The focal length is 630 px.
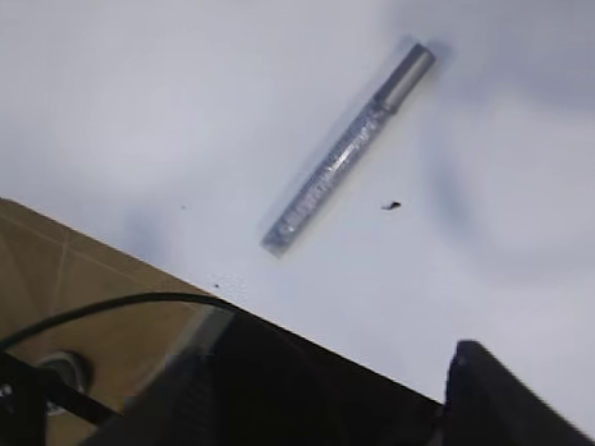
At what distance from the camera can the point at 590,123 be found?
0.902 feet

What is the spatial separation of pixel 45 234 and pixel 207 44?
1227 mm

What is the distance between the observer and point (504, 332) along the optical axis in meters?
0.303

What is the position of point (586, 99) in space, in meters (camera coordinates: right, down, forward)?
(0.128, -0.055, 0.274)

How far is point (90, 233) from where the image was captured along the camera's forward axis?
1.272ft

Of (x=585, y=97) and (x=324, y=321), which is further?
(x=324, y=321)

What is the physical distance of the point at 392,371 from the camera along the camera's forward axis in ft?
1.077

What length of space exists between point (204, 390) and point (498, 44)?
0.768ft

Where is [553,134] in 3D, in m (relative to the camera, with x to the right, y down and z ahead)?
(0.116, -0.040, 0.281)

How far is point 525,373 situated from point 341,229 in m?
0.116

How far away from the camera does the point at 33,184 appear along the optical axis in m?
0.399

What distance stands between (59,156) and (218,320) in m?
0.484

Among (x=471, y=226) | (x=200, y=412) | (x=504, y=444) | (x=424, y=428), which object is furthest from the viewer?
(x=424, y=428)

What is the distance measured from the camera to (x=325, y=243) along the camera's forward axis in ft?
1.086

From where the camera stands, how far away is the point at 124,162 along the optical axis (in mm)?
371

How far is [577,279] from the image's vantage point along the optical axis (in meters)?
0.287

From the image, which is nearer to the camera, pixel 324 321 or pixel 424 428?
pixel 324 321

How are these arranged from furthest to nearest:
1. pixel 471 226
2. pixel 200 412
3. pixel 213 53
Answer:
pixel 213 53, pixel 471 226, pixel 200 412

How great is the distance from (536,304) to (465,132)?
9.0cm

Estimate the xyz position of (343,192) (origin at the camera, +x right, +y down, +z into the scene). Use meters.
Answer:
(0.024, -0.016, 0.322)

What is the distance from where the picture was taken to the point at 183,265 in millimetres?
366

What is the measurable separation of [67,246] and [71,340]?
8.77 inches

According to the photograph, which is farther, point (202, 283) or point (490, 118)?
point (202, 283)
